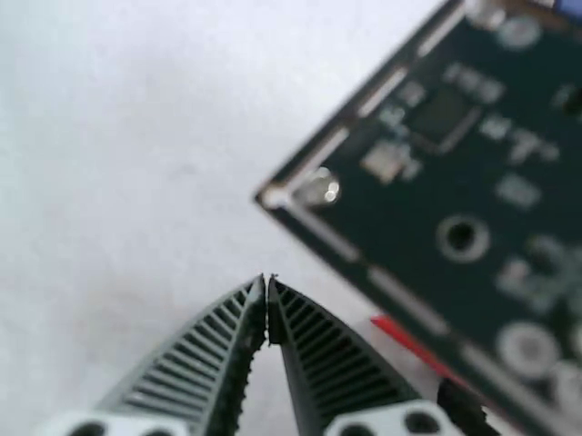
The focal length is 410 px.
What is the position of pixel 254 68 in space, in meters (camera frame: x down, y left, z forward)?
(-0.058, 0.014, 0.155)

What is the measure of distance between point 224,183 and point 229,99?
3.2 cm

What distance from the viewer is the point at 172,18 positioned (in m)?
0.155

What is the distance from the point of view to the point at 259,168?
5.99 inches

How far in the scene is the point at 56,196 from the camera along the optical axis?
5.82 inches

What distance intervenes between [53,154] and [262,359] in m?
0.105

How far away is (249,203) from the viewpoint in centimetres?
15.1

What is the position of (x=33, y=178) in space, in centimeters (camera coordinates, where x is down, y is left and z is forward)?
(-1.5, 9.3, 14.8)

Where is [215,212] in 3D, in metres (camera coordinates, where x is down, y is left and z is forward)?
(-0.003, 0.028, 0.150)

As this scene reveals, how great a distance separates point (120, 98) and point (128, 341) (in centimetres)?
8.8

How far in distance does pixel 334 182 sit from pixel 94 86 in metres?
0.095

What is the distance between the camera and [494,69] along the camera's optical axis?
15.7 centimetres

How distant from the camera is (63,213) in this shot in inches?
5.81

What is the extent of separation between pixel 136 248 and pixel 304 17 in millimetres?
107

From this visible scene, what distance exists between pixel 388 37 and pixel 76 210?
13.3cm

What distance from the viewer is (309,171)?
0.152 metres

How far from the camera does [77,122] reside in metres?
0.151

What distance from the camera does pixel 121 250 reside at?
14.7cm
